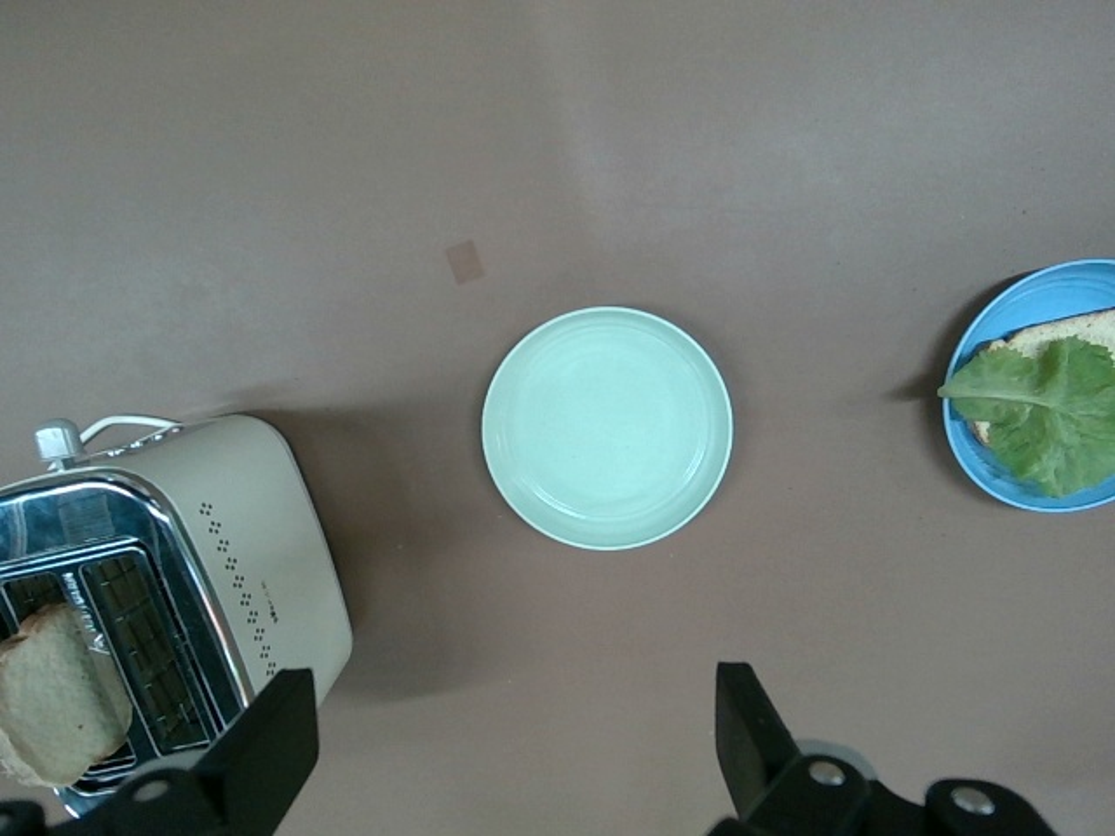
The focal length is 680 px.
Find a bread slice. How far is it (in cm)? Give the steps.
Position in the image: (54, 707)
Endpoints: (65, 603), (65, 784)
Size in pixels = 784 − 603 = 181 px
True size ≈ 10.7 cm
Distance = focal length × true size ÷ size in pixels = 680 × 10.7 ÷ 181 = 40.2 cm
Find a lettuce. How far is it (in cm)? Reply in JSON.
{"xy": [1047, 410], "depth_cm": 50.5}
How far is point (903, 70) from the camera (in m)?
0.491
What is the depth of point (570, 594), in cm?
59.6
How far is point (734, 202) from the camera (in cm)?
51.6
